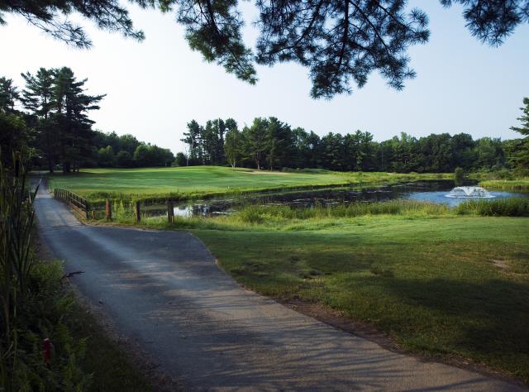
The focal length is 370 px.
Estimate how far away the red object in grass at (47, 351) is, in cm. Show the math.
Edges: (46, 337), (48, 365)
Actual size ≈ 21.8 cm
Apparent size = √((48 − 46)² + (365 − 337)²) = 28 px
Depth = focal length × actual size ÷ apparent size = 370 × 21.8 ÷ 28 = 288.1 cm
